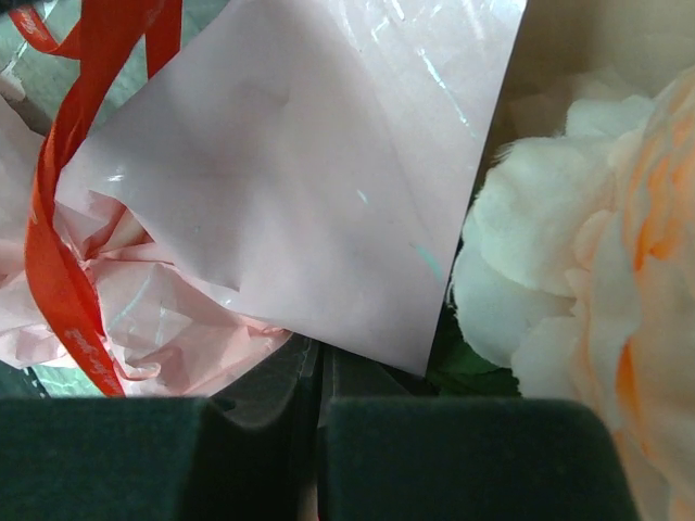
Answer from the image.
From the camera's viewpoint, is the spot at pixel (373, 348) closer in than the spot at pixel (575, 304)?
Answer: nope
Depth estimate for the spot at pixel (563, 49), please. (Unit: cm)
Answer: 9.8 cm
Camera distance of the spot at pixel (142, 215) (cm)?
Answer: 9.3 cm
